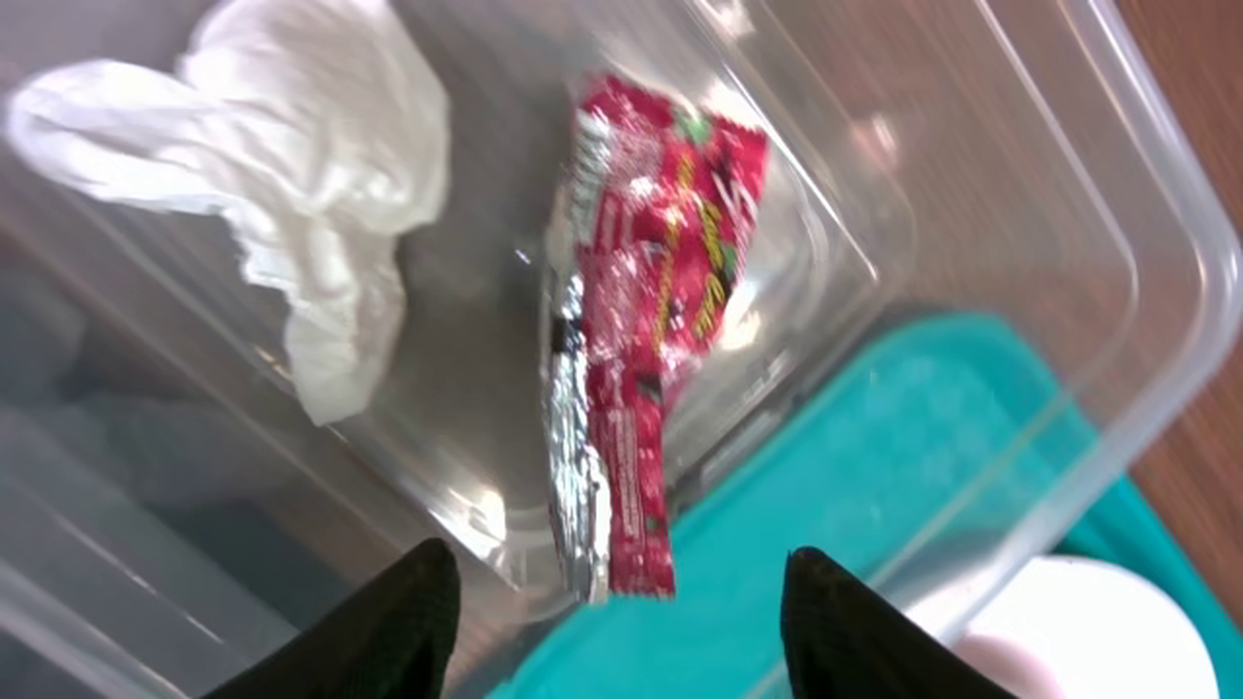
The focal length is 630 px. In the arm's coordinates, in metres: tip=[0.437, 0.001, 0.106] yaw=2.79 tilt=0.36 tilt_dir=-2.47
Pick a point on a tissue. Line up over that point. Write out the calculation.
Tissue: pixel (286, 138)
Where the gripper would land: (567, 444)
Error right in the image ≈ -0.059 m
Error up in the image ≈ 0.070 m
Image right, in the arm's axes = (cos(yaw), sin(yaw)) = (cos(2.79), sin(2.79)) = (-0.939, 0.344)
Image up, in the arm's axes = (-sin(yaw), cos(yaw)) = (-0.344, -0.939)
Move = error right × image right + error up × image up = -0.059 × (-0.939, 0.344) + 0.070 × (-0.344, -0.939) = (0.031, -0.086) m
Goal = tip + move = (0.437, 0.001) + (0.031, -0.086) = (0.468, -0.085) m
Length of the move = √(0.031² + (-0.086)²) = 0.091 m
Lined up already (within 0.02 m)? 0.091 ≥ 0.02, so no
